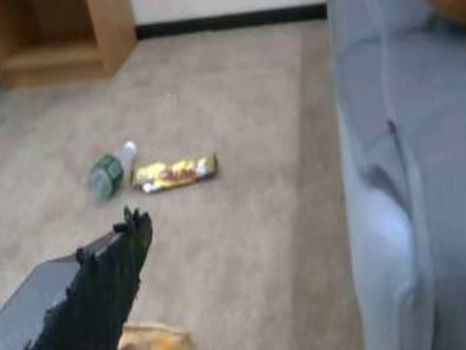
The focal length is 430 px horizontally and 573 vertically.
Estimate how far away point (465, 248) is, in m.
0.32
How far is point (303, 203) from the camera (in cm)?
93.8
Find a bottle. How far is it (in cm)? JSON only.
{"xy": [107, 176], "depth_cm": 98.5}
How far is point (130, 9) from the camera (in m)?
1.70
